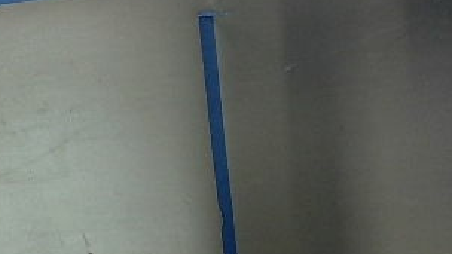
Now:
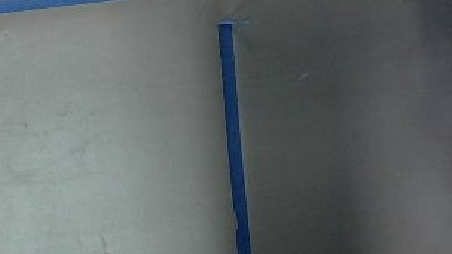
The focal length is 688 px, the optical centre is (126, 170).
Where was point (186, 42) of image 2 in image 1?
[166, 35]
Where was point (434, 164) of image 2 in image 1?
[423, 156]
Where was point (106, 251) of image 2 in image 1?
[89, 251]
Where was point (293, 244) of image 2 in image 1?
[280, 240]
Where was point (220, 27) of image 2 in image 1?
[201, 19]
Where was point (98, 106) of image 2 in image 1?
[78, 102]
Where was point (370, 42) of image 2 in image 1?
[356, 32]
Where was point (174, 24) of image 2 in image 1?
[154, 17]
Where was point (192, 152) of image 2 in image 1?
[175, 148]
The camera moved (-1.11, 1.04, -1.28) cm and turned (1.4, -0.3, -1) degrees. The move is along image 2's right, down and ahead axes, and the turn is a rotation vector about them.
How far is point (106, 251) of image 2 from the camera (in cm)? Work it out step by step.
Same point in image 1: (89, 251)
Lens distortion: small
With the camera's turn undone = (89, 251) rotated by (-1.4, 0.3, 1) degrees = (91, 267)
Disparity in y = 267 - 251 = 16 px
Pixels from centre = 267 - 170 = 97 px
Depth = (focal length * move down - pixels from centre * move ahead) / disparity = (688 * 1.04 - 97 * (-1.28)) / 16 = (715.52 - (-124.16)) / 16 = 839.68 / 16 = 52.5 cm
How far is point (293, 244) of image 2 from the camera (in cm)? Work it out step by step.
Same point in image 1: (280, 240)
Lens distortion: small
With the camera's turn undone = (280, 240) rotated by (-1.4, 0.3, 1) degrees = (283, 260)
Disparity in y = 260 - 244 = 16 px
Pixels from centre = 260 - 170 = 90 px
Depth = (focal length * move down - pixels from centre * move ahead) / disparity = (688 * 1.04 - 90 * (-1.28)) / 16 = (715.52 - (-115.2)) / 16 = 830.72 / 16 = 51.9 cm
